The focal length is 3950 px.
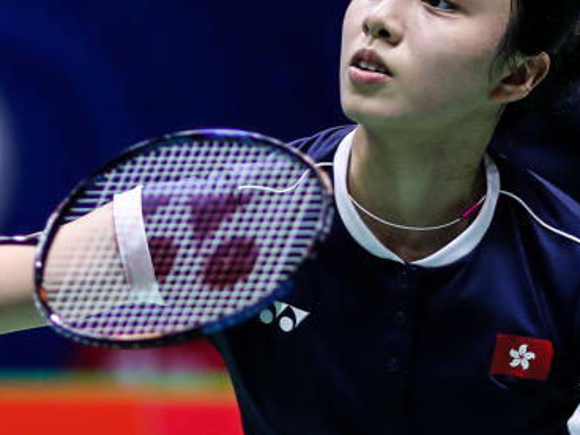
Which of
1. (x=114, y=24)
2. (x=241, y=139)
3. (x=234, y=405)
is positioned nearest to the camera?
(x=241, y=139)

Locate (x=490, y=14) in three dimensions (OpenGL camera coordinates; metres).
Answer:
(0.25, 0.25, -4.91)

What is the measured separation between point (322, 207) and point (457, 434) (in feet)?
1.24

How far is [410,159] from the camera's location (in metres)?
4.96

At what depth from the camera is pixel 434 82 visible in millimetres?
4796

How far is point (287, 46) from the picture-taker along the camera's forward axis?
16776 mm

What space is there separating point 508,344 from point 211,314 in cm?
38

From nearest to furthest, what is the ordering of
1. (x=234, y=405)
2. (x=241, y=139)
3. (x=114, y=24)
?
(x=241, y=139) < (x=234, y=405) < (x=114, y=24)

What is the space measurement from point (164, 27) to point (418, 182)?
11.7m

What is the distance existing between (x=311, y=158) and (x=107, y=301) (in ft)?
1.26

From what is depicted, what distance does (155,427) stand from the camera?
34.5ft

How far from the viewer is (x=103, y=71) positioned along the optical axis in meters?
16.5

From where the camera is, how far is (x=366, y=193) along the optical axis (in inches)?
197

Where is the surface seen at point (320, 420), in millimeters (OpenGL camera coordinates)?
(38, -252, -4924)

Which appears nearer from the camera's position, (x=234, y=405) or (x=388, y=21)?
(x=388, y=21)

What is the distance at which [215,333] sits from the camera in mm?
4896

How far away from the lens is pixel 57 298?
4852 millimetres

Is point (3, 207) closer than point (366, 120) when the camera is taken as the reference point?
No

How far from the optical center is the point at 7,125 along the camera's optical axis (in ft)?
54.3

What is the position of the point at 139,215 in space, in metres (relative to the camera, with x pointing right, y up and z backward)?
(-0.19, 0.00, -4.94)

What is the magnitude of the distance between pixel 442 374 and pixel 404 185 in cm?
26

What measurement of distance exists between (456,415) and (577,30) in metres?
0.67

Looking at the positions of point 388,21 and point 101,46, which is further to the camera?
point 101,46
